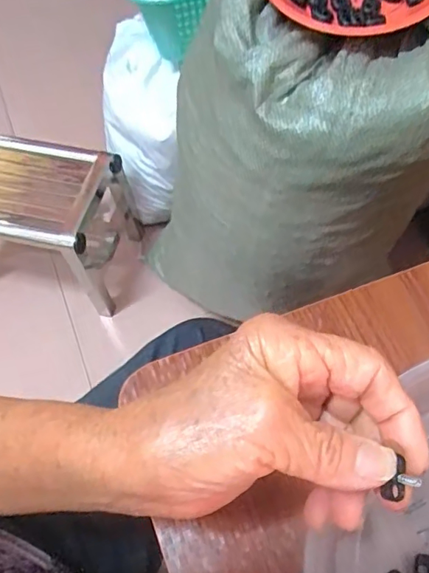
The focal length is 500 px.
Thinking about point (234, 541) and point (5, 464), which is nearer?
point (5, 464)

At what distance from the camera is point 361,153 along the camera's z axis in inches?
19.27

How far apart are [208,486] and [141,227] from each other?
0.870 metres

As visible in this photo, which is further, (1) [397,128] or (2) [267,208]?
(2) [267,208]

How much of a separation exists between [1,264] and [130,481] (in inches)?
37.96

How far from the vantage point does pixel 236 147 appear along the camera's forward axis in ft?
1.811

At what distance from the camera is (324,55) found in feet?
1.654

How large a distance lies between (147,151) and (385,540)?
78.2cm

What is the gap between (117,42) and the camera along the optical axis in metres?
0.995

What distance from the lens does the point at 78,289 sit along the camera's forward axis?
3.449ft

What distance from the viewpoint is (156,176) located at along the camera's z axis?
93.4 cm

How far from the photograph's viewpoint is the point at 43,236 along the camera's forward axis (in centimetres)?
82.8

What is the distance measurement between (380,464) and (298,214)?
1.354 feet

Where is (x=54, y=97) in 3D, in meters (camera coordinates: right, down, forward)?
(-0.483, -0.566, 1.714)

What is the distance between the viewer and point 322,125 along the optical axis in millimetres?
489

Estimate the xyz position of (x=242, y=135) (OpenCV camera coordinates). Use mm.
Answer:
(32, -149, 539)

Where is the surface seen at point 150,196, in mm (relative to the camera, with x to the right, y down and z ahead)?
(-111, -155, 962)

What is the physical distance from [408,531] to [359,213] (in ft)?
1.242

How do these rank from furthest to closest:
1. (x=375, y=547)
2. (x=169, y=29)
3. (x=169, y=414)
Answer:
(x=169, y=29)
(x=375, y=547)
(x=169, y=414)

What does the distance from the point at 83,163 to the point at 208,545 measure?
2.460 ft

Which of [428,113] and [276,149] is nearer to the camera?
[428,113]

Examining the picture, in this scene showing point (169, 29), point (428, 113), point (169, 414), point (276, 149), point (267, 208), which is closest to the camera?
point (169, 414)

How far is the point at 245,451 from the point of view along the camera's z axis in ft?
0.542
